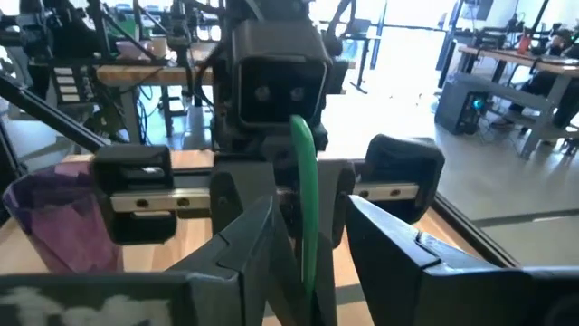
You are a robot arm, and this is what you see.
I need to move sideways to line up with the green handle at (305, 181), and the move is 0.5 cm left.
